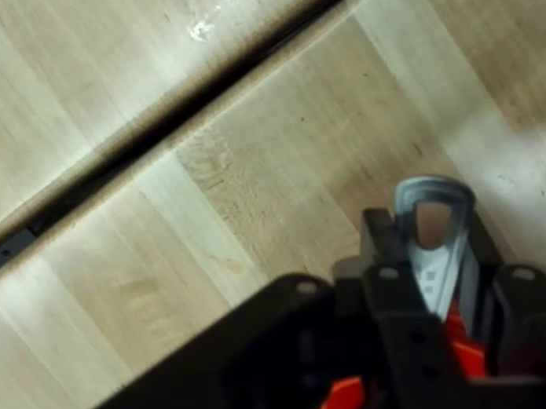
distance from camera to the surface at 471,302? ~14.7 centimetres.
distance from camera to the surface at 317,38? ~23.6 centimetres.
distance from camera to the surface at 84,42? ~27.3 centimetres.
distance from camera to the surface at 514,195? ~23.0 centimetres.
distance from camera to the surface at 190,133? ~27.0 centimetres.
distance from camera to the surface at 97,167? ~30.0 centimetres.
